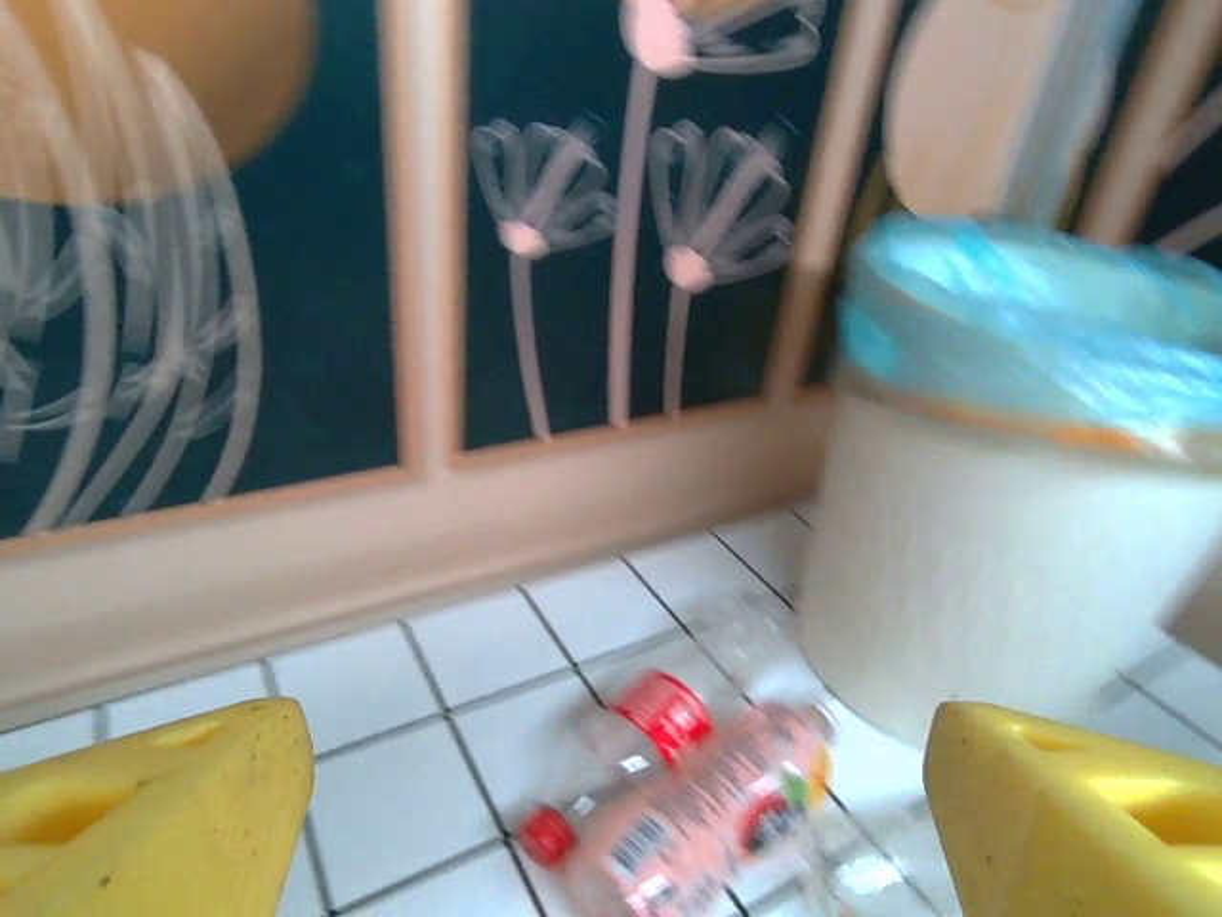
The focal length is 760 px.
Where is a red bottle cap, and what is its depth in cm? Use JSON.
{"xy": [545, 835], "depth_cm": 40.9}
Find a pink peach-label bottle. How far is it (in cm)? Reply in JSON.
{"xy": [669, 845], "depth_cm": 37.8}
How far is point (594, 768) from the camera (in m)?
0.453
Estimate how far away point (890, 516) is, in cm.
46.8
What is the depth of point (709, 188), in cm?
57.9
